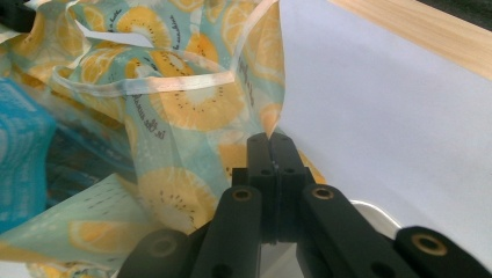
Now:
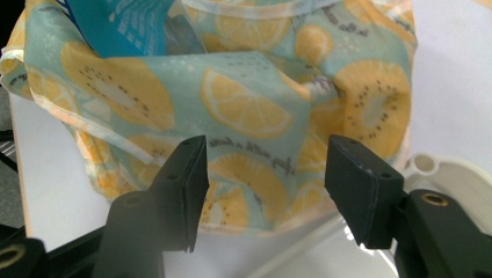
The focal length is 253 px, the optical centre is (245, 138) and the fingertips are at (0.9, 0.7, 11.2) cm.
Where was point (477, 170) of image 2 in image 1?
[378, 208]
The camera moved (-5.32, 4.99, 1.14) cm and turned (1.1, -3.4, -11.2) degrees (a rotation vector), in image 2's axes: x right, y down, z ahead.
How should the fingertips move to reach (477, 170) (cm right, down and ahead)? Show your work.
In image 1: (378, 208)
Lens distortion: small
With the camera's turn undone = (378, 208) rotated by (-1.1, 3.4, 11.2) degrees = (381, 243)
Shift in x = 381 - 477 = -96 px
Pixels from centre = 381 - 245 = 136 px
Depth = (focal length * move right - pixels from centre * move ahead) / shift = (253 * (-5.32) - 136 * 1.14) / (-96) = (-1345.96 - 155.04) / (-96) = -1501 / (-96) = 15.6 cm
Right of the camera = (x - centre x) * depth / focal length = (477 - 245) * 15.6 / 253 = 14.3 cm
Down from the camera = (y - centre y) * depth / focal length = (170 - 138) * 15.6 / 253 = 2.0 cm
From the fingertips = (right, down, depth) - fingertips = (14.3, 2.0, 15.6) - (0.9, 0.7, 11.2) = (13.4, 1.3, 4.4) cm
Would closing now pinch that exact spot? no
